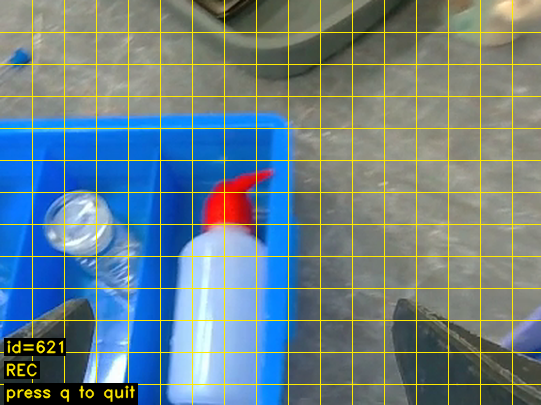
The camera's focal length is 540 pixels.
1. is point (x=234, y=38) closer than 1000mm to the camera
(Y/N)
Y
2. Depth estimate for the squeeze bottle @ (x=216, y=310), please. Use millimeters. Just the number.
311
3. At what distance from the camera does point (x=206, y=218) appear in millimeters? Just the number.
355
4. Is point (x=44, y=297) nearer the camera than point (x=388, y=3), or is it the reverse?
point (x=44, y=297)
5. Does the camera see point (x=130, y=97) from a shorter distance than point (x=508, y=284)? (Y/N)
N
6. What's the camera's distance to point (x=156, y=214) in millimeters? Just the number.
350
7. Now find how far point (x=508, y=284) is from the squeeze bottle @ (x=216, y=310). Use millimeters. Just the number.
198
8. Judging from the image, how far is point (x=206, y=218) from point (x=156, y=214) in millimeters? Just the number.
33
